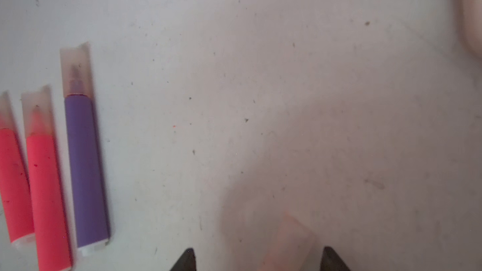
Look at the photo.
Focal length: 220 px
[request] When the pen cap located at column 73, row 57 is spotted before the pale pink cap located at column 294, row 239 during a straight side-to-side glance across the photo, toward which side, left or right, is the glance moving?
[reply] right
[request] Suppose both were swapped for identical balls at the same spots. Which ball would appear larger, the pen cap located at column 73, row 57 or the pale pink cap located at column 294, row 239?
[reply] the pale pink cap
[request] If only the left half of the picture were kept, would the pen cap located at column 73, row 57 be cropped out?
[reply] no
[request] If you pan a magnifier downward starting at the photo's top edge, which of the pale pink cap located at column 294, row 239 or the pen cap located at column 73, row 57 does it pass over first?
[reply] the pen cap
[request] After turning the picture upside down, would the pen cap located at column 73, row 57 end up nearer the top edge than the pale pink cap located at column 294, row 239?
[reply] no
